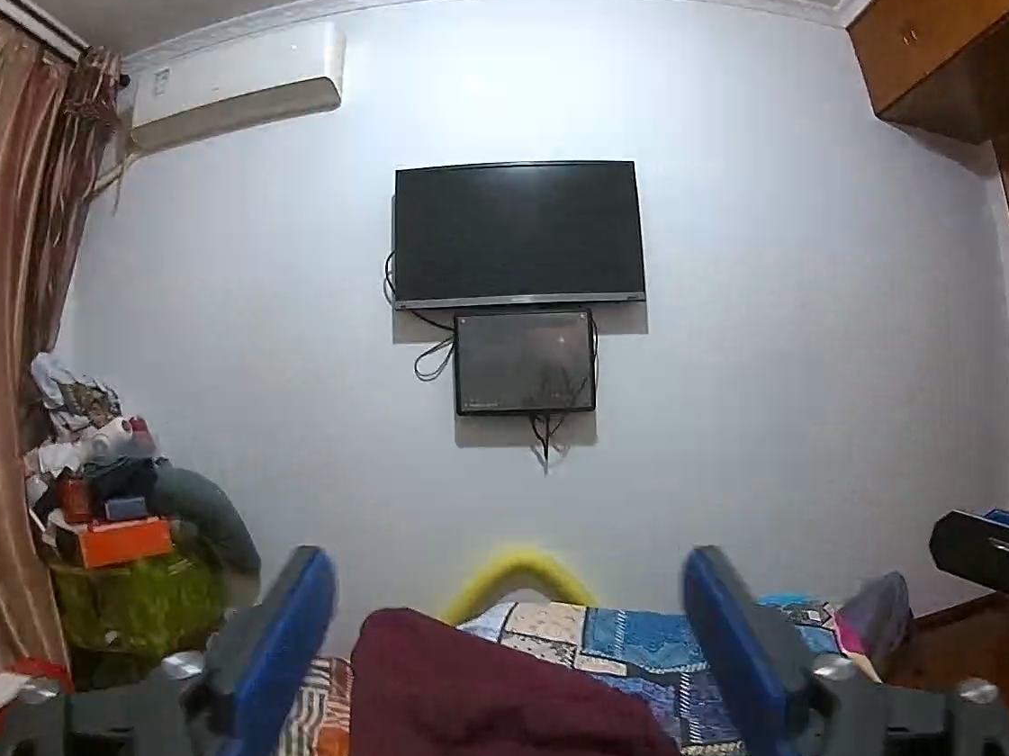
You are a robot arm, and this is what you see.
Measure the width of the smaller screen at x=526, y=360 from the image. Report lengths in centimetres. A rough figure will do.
The smaller screen at x=526, y=360: about 41 centimetres.
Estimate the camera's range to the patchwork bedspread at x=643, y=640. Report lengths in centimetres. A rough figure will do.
The camera is 88 centimetres from the patchwork bedspread at x=643, y=640.
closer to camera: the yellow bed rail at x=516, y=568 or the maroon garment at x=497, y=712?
The maroon garment is nearer.
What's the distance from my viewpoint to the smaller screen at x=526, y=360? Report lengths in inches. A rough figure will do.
61 inches or so.
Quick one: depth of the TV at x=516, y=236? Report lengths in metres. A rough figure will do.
Estimated at 1.54 metres.
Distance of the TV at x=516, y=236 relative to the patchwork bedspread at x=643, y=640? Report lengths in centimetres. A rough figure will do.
Around 113 centimetres, point to point.
